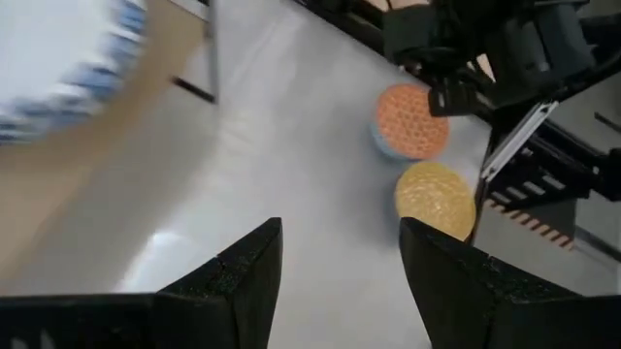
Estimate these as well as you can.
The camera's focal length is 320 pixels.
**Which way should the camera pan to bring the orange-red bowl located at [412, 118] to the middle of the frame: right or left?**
Right.

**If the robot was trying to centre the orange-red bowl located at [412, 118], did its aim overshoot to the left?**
Yes.

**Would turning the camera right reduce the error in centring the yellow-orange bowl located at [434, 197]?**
Yes.

